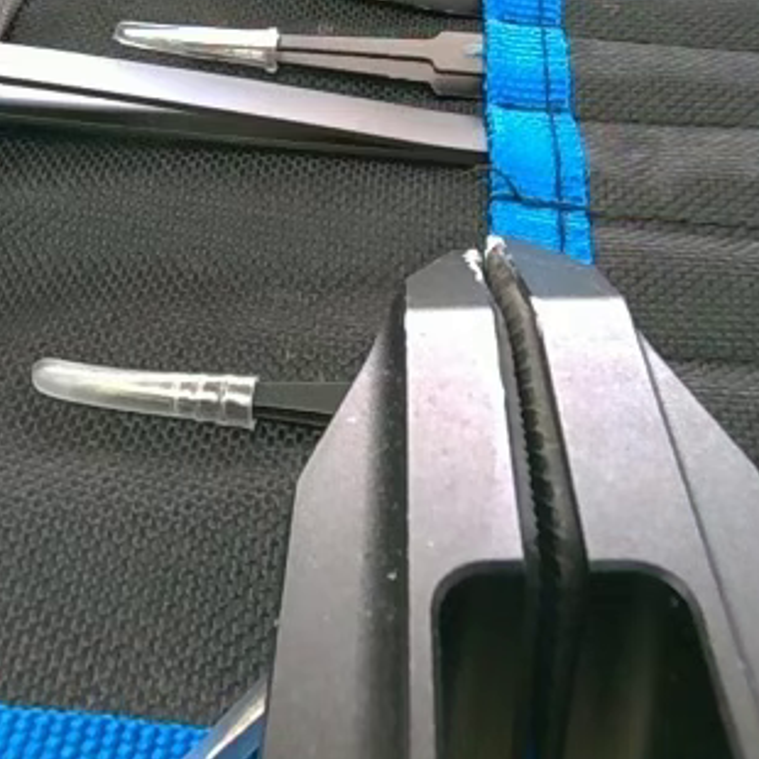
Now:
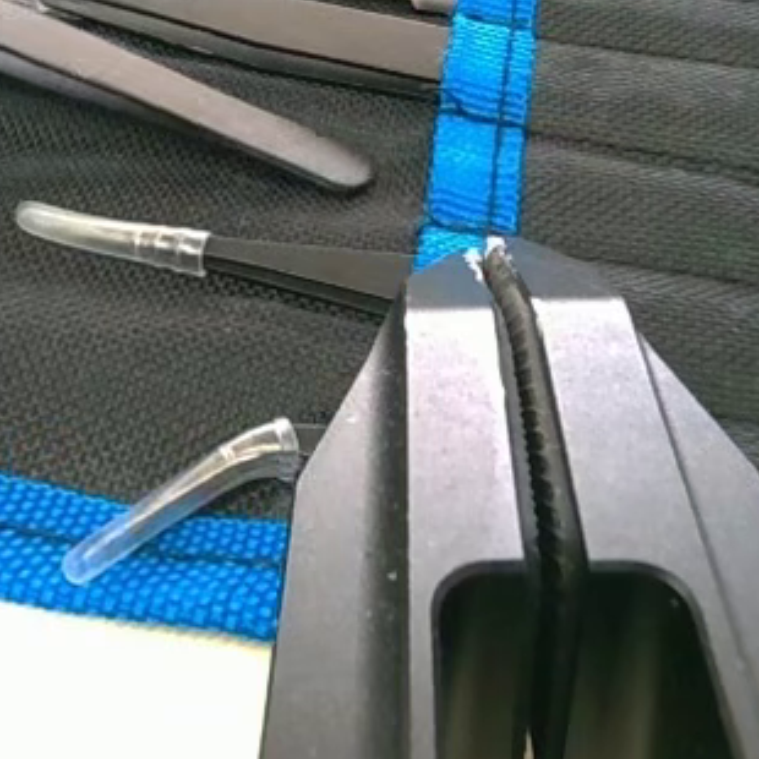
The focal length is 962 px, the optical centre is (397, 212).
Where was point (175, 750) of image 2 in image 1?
out of view
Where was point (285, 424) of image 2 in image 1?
hidden
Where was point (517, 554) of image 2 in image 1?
on the gripper
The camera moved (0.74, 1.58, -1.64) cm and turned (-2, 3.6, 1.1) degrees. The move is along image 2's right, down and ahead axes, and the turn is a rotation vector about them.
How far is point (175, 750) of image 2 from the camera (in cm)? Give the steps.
In image 1: out of view, so can't triangulate
Depth by eye ≈ 9.2 cm
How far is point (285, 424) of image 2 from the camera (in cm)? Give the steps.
In image 1: hidden, so can't triangulate
Depth by eye ≈ 11.1 cm
